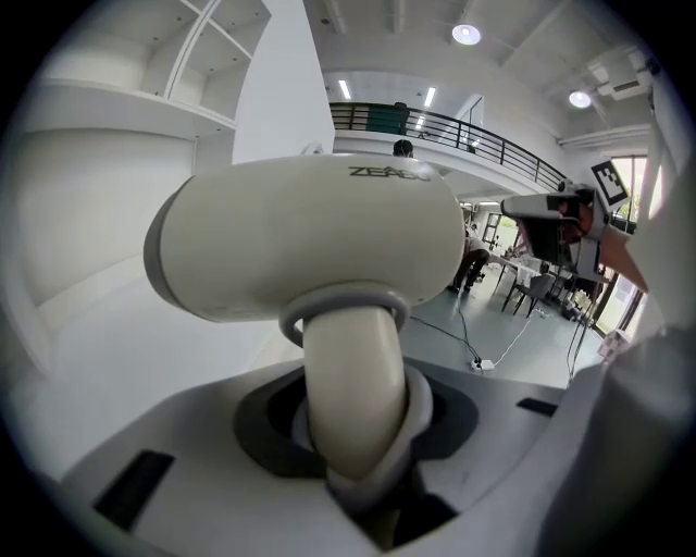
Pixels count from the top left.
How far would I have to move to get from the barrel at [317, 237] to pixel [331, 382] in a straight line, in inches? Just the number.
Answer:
2.5
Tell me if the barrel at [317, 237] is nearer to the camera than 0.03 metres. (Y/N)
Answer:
N
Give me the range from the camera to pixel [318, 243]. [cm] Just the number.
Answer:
6.7
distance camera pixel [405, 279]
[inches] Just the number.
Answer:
3.1
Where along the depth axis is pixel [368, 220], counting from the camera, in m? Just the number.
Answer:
0.067
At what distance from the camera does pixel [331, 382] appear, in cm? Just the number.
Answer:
6.6
